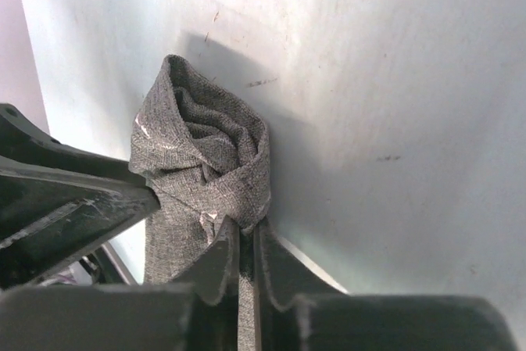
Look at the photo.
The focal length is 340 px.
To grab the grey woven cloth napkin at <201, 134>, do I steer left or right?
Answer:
left
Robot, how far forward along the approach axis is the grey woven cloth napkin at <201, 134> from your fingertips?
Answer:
2.3 centimeters
